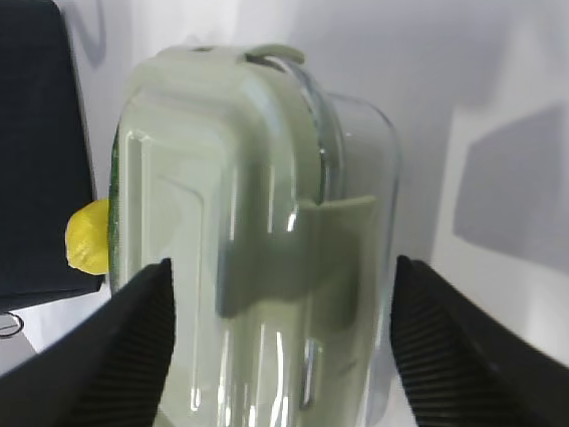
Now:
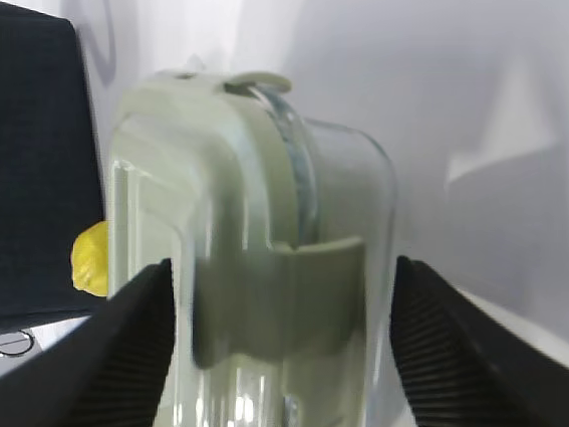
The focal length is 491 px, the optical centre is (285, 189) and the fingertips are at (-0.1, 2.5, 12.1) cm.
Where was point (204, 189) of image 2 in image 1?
[229, 154]
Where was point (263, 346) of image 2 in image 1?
[288, 292]
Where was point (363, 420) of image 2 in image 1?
[368, 374]
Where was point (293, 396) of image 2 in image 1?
[313, 339]
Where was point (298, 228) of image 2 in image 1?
[321, 187]
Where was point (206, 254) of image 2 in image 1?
[231, 215]
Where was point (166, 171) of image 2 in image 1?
[186, 139]
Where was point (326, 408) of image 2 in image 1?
[341, 353]
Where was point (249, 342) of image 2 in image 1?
[273, 289]
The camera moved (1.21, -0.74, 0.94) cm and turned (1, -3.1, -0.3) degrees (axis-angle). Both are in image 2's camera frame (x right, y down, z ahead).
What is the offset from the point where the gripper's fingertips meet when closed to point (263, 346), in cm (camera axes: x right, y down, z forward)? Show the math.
Same point in image 1: (288, 292)
Lens distortion: small
With the camera's turn undone = (288, 292) rotated by (-1, 3.1, 0.3) degrees = (314, 301)
Shift in x = 314 − 263 = 51 px
Pixels from centre = 314 − 285 = 29 px
Depth = (focal length × move right − pixels from centre × move ahead) ÷ shift = (491 × 1.21 − 29 × 0.94) ÷ 51 = (594.11 − 27.26) ÷ 51 = 566.85 ÷ 51 = 11.1 cm
Right of the camera = (x − centre x) × depth ÷ focal length = (263 − 285) × 11.1 ÷ 491 = -0.5 cm
Down from the camera = (y − centre y) × depth ÷ focal length = (346 − 189) × 11.1 ÷ 491 = 3.5 cm
Offset = (right, down, depth) − fingertips = (-0.5, 3.5, 11.1) − (-0.1, 2.5, 12.1) = (-0.4, 1.0, -1.0) cm
Between the fingers? yes
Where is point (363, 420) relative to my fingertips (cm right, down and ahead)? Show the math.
Same point in image 1: (368, 374)
Lens distortion: small
With the camera's turn undone = (368, 374) rotated by (-1, 3.1, 0.3) degrees = (395, 386)
Shift in y = 386 − 420 = -34 px
Pixels from centre = 386 − 189 = 197 px
Depth = (focal length × move down − pixels from centre × move ahead) ÷ shift = (491 × (-0.74) − 197 × 0.94) ÷ (-34) = (-363.34 − 185.18) ÷ (-34) = -548.52 ÷ (-34) = 16.1 cm
Right of the camera = (x − centre x) × depth ÷ focal length = (363 − 285) × 16.1 ÷ 491 = 2.6 cm
Down from the camera = (y − centre y) × depth ÷ focal length = (420 − 189) × 16.1 ÷ 491 = 7.6 cm
Offset = (right, down, depth) − fingertips = (2.6, 7.6, 16.1) − (-0.1, 2.5, 12.1) = (2.7, 5.1, 4.0) cm
Between the fingers? no
